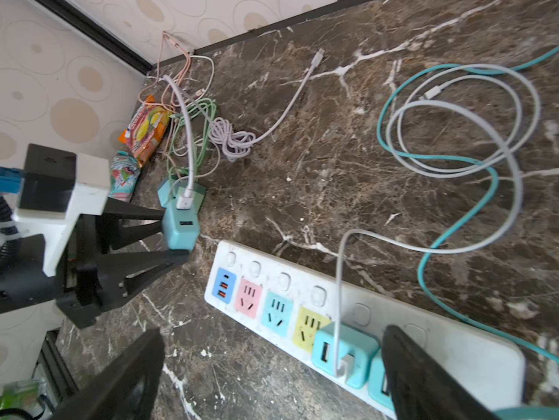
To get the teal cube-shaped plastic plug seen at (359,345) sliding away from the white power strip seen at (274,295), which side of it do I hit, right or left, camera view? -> left
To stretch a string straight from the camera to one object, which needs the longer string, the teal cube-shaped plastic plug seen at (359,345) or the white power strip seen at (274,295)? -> the white power strip
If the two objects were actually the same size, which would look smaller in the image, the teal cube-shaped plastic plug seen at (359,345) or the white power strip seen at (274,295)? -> the white power strip
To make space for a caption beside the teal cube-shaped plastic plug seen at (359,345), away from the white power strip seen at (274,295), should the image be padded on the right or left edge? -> right
